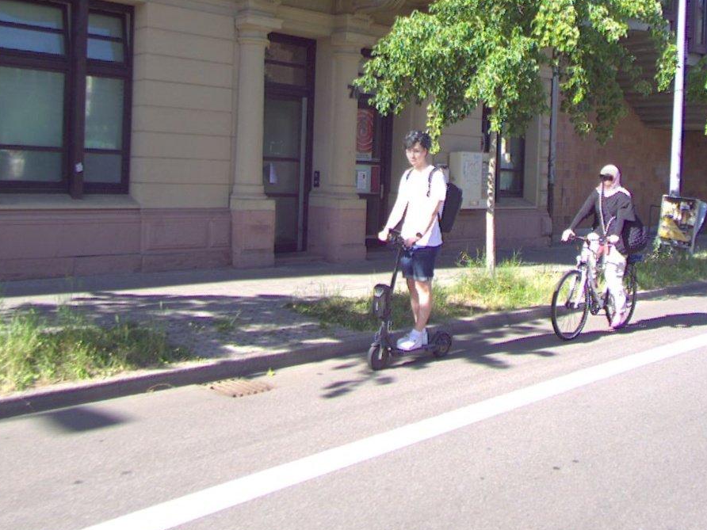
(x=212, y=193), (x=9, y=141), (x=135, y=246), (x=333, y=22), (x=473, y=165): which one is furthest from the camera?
(x=473, y=165)

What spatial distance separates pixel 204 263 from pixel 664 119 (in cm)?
1570

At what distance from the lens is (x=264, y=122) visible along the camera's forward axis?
445 inches

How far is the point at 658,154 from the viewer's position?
2260cm

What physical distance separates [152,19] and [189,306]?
407 cm

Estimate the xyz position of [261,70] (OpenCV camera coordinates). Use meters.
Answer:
(-1.67, -3.38, 13.89)

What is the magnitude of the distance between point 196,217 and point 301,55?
12.6 feet

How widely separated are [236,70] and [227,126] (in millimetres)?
799

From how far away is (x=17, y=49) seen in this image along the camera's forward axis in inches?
369

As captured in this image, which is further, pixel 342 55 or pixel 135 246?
pixel 342 55

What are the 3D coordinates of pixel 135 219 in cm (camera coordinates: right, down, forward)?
(-290, -58, 1030)

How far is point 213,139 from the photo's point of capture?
10988 mm

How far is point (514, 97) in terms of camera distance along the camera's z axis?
9.46 metres

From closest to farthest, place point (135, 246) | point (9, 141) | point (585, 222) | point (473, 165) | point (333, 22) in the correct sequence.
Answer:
point (585, 222), point (9, 141), point (135, 246), point (333, 22), point (473, 165)

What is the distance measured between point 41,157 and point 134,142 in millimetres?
1260

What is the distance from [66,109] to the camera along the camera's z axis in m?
9.88

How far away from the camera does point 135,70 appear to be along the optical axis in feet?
34.0

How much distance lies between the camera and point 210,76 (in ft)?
35.4

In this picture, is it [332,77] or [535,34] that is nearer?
[535,34]

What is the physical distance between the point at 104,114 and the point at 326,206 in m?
3.87

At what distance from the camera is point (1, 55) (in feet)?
30.2

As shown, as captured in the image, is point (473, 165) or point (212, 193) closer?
point (212, 193)

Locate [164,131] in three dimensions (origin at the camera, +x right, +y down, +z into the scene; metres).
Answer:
(-2.57, -1.75, 10.45)
